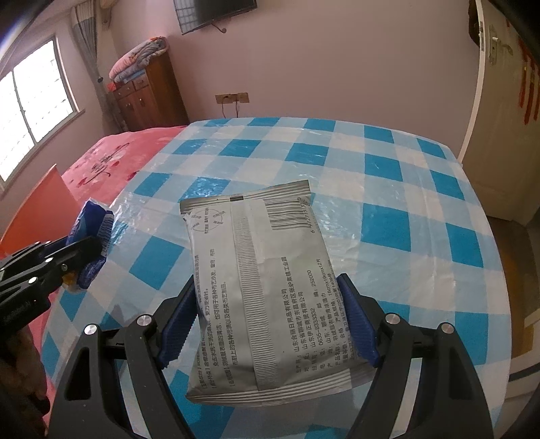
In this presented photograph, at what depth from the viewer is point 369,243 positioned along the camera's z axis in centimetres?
18.8

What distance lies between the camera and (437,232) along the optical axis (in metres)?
0.18

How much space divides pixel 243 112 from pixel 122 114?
1.69 meters

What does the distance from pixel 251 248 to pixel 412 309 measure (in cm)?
15.1

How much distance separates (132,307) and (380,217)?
11.13 inches

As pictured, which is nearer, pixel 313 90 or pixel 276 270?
pixel 276 270

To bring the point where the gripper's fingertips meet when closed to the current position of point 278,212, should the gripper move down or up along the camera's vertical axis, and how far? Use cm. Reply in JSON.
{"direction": "up", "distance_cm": 4.4}

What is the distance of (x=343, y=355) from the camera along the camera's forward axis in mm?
76

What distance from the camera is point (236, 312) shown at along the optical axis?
8.5cm

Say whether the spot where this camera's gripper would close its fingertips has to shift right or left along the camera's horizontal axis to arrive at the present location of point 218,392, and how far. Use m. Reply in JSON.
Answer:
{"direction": "left", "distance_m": 0.024}

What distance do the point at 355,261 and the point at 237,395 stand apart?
15.1 centimetres

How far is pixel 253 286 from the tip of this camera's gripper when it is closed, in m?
0.04

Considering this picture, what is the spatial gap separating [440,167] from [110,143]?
5.022ft

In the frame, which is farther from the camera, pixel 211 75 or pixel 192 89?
pixel 192 89

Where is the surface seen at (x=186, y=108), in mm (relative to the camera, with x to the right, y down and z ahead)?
(-873, -1188, 1774)

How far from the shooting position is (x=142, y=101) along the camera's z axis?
152.6 cm

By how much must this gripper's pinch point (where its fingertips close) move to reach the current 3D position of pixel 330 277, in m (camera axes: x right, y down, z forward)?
(0.029, -0.009, -0.028)

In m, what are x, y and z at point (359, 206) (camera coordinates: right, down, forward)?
(0.099, -0.020, 0.220)

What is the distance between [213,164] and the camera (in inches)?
12.02

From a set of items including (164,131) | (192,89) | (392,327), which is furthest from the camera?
(192,89)

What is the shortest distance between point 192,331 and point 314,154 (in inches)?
10.82

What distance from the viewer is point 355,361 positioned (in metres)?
0.07

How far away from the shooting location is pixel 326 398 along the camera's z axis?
10.8 cm

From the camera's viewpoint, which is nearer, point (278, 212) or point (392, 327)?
point (392, 327)

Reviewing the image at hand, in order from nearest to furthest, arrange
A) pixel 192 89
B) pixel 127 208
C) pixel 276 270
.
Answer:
pixel 276 270 → pixel 127 208 → pixel 192 89

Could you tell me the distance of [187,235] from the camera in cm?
21.9

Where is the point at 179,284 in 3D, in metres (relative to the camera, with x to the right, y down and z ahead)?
(-0.090, 0.059, 0.182)
